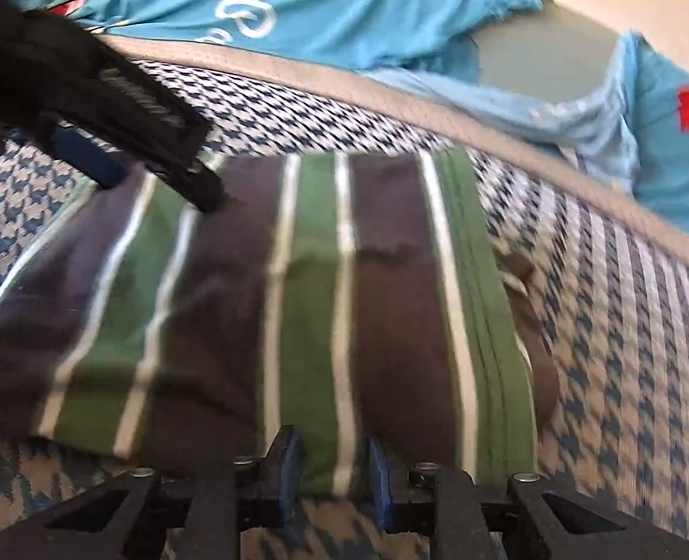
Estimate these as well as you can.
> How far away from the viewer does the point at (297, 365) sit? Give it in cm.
About 16.4 cm from the camera.
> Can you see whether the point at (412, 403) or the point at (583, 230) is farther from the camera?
The point at (583, 230) is the farther one.
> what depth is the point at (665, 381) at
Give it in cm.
Roughly 22.2 cm from the viewpoint.
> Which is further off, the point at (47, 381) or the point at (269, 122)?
The point at (269, 122) lies farther out.
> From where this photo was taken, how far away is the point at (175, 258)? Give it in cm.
The point at (175, 258) sits about 19.0 cm away.
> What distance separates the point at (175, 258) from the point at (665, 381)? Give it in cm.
That's roughly 27.6 cm.
